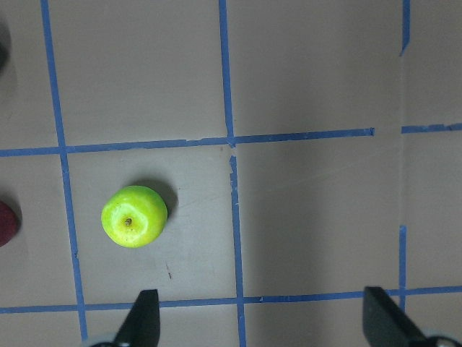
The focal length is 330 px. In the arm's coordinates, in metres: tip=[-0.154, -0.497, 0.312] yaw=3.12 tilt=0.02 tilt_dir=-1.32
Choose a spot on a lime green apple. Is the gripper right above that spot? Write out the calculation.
Lime green apple: pixel (135, 215)
Spot straight below the gripper: (244, 194)
Error right in the picture ~ -0.139 m
Error up in the picture ~ -0.014 m
Picture right, in the arm's axes = (cos(yaw), sin(yaw)) = (cos(3.12), sin(3.12)) = (-1.000, 0.022)
Picture up, in the arm's axes = (-sin(yaw), cos(yaw)) = (-0.022, -1.000)
Move = error right * picture right + error up * picture up = -0.139 * (-1.000, 0.022) + (-0.014) * (-0.022, -1.000) = (0.139, 0.011) m
New position = tip + move = (-0.154, -0.497) + (0.139, 0.011) = (-0.015, -0.486) m
Distance to move = sqrt(0.139**2 + 0.011**2) = 0.139 m
Lined up (within 0.02 m)? 0.139 >= 0.02, so no
